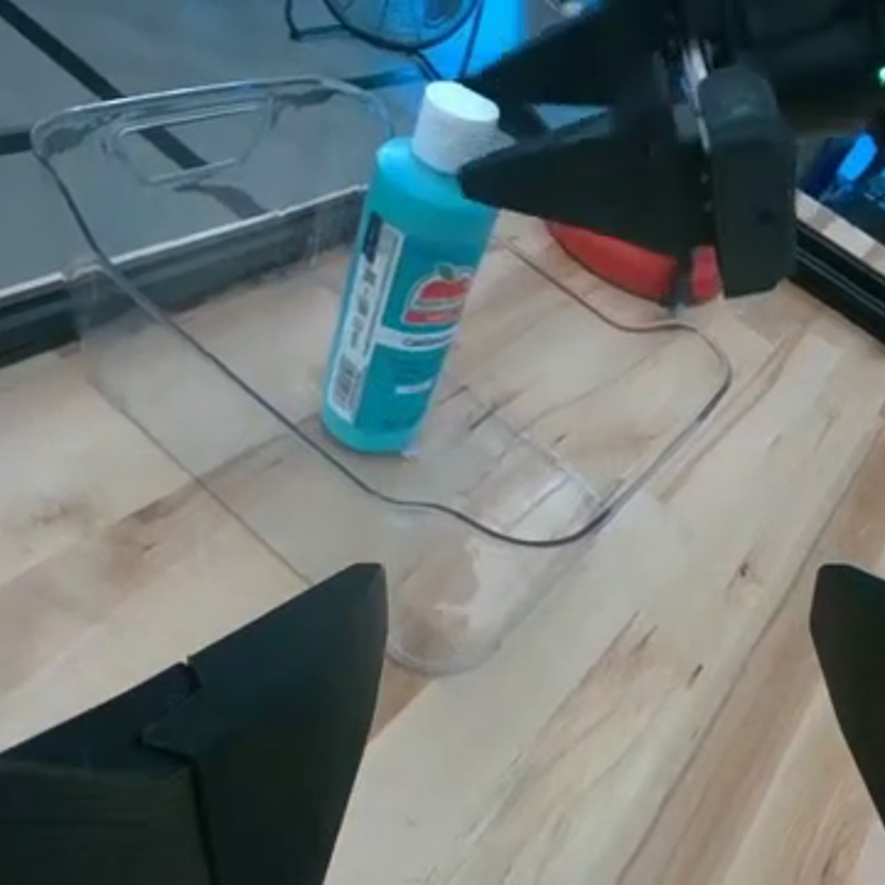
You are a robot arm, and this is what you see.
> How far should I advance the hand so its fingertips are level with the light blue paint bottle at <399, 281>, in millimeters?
215 mm
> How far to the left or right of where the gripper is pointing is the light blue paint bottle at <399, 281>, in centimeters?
Left: 6.8 cm
